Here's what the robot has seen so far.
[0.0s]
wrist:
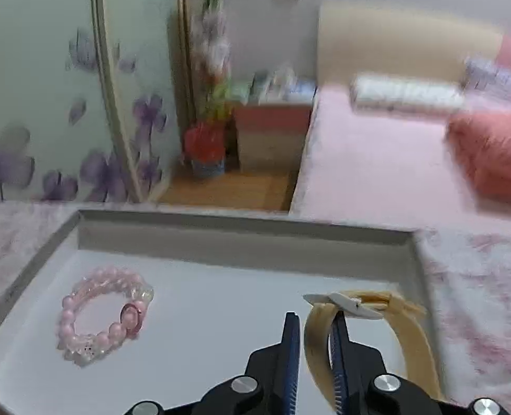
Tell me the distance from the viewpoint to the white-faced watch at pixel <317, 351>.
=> About 10.5 cm
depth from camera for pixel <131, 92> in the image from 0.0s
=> About 153.8 cm
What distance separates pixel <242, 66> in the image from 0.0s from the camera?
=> About 202.6 cm
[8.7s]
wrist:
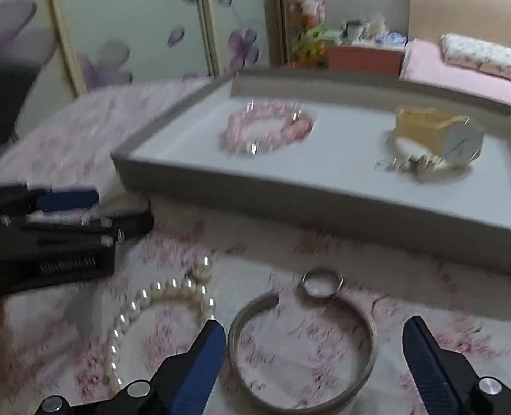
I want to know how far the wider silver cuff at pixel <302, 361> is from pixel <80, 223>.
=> About 13.4 cm
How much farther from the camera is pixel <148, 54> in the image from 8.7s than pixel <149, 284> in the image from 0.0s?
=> 93.8 cm
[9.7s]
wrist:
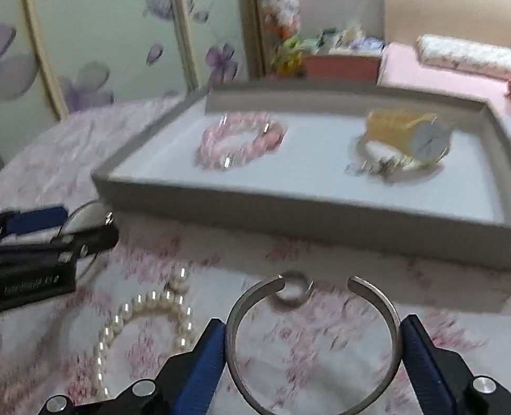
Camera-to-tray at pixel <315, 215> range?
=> About 17.7 cm
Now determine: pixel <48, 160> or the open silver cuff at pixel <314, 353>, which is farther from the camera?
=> Pixel <48, 160>
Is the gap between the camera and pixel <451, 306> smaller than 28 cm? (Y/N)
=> Y
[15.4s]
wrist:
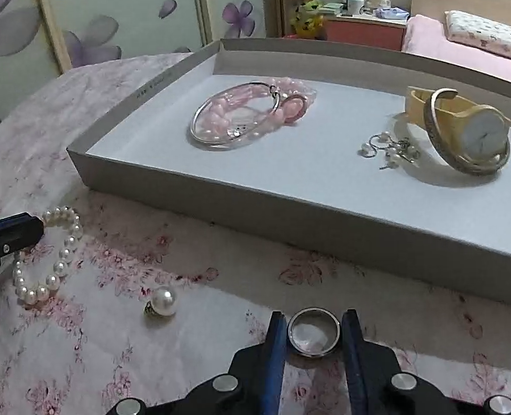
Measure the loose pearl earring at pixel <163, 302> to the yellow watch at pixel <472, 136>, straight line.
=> About 19.2 cm
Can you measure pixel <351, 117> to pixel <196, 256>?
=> About 15.2 cm
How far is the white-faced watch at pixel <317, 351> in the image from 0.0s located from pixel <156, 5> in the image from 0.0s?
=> About 203.6 cm
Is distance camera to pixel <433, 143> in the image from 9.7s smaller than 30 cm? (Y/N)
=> Y
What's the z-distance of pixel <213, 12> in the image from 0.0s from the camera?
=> About 170.7 cm
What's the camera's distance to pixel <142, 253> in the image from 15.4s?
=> About 16.8 cm
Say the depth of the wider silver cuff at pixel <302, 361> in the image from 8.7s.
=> About 13.3 cm
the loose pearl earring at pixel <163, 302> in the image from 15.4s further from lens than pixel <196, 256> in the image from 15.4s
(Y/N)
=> N
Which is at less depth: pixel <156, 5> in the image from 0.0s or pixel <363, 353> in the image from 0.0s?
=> Pixel <363, 353> in the image from 0.0s
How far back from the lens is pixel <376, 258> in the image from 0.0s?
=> About 24.1 cm
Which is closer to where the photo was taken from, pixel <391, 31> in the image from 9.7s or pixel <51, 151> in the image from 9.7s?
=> Pixel <51, 151> in the image from 9.7s
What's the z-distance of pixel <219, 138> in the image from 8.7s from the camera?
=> About 30.4 cm
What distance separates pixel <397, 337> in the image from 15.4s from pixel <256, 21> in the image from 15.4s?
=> About 207.2 cm
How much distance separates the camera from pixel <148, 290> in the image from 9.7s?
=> About 18.9 cm
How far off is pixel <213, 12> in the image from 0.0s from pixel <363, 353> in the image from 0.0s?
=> About 206.1 cm
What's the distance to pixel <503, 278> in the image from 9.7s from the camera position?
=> About 14.1 cm
